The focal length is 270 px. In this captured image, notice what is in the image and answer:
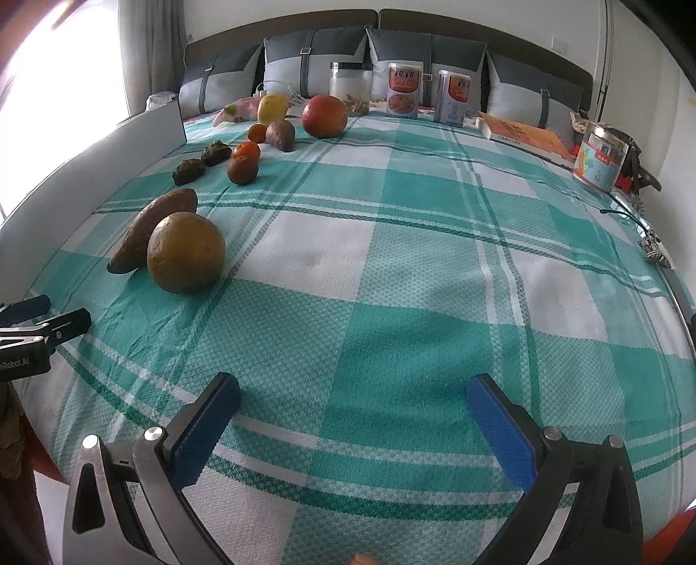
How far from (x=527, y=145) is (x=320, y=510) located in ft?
1.894

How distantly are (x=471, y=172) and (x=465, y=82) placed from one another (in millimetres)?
290

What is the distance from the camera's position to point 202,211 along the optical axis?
202 mm

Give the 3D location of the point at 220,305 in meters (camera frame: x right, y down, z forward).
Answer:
(-0.072, 0.004, 0.135)

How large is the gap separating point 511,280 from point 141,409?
22.3 cm

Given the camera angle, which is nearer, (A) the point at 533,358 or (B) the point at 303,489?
(B) the point at 303,489

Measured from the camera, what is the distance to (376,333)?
126 millimetres

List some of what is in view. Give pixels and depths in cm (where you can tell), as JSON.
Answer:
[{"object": "teal-and-white checked cloth", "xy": [392, 270], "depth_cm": 15.4}, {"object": "book", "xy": [527, 135], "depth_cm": 38.5}, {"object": "clear jar", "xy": [350, 89]}]

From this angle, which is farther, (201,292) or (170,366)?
(201,292)

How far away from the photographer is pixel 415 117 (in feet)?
1.412

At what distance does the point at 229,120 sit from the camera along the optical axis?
17.35 inches

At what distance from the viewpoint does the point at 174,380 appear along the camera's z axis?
10.5cm

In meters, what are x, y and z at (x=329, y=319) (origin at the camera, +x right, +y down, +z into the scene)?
(-0.011, 0.010, 0.131)

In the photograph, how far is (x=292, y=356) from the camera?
0.118 m

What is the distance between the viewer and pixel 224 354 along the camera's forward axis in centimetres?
11.6

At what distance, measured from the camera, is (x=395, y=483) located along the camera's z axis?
0.269 ft

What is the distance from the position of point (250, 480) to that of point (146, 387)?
0.072 m

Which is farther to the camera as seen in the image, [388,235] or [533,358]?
[388,235]
